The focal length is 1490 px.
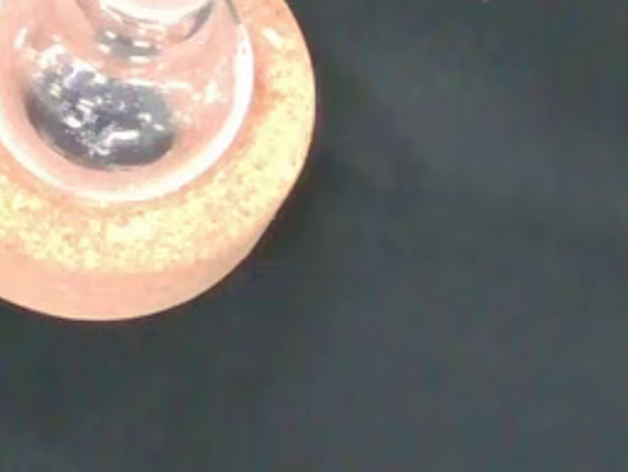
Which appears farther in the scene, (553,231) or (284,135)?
(553,231)

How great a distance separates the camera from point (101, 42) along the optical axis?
26.0 centimetres

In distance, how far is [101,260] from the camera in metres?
0.273

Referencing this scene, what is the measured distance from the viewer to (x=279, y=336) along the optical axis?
30.5 centimetres

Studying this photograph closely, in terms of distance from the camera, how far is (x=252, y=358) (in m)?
0.302

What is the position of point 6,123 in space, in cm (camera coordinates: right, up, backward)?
(-5.5, 2.0, -27.3)

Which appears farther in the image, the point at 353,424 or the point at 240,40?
the point at 353,424

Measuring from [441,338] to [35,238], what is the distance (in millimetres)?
90

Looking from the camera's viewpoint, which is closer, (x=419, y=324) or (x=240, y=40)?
(x=240, y=40)

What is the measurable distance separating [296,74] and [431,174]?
0.152 feet

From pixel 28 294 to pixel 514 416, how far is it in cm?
10.3

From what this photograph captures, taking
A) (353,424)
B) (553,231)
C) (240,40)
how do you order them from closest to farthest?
1. (240,40)
2. (353,424)
3. (553,231)

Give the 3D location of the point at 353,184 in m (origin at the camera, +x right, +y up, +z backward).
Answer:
(0.008, 0.011, -0.320)

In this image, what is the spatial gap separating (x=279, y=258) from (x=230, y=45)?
52 millimetres

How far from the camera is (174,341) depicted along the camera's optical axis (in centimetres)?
29.9

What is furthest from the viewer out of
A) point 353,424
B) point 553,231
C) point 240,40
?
point 553,231

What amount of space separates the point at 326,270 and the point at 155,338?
0.039 meters

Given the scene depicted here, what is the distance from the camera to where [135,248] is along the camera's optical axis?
276 mm

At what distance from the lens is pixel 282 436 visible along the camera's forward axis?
0.980 ft

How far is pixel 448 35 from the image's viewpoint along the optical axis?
0.339 m

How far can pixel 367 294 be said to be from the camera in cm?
31.3

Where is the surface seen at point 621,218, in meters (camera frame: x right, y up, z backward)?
(0.070, 0.004, -0.335)
